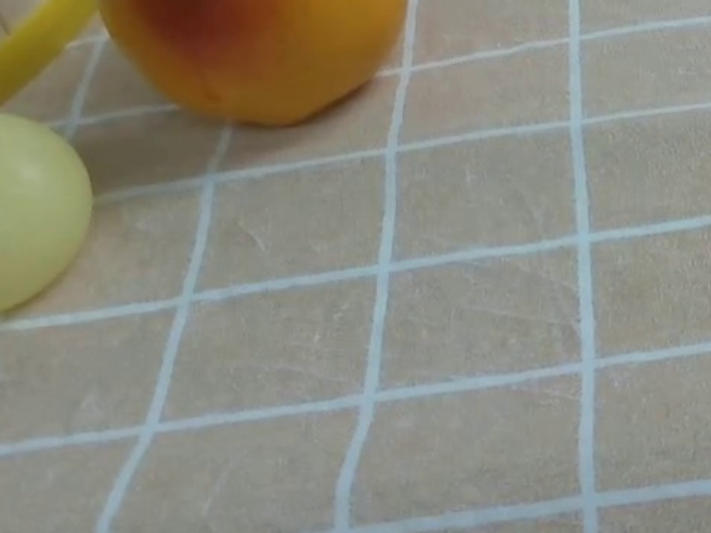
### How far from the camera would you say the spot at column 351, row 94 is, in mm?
About 378 millimetres.

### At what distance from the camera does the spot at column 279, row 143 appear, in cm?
About 37 centimetres.

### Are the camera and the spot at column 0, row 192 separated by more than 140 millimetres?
Yes.

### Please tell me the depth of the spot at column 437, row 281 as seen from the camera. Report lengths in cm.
About 32 centimetres.

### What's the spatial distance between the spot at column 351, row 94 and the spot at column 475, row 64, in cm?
About 4 centimetres.

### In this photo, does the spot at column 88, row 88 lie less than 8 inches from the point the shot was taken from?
No.

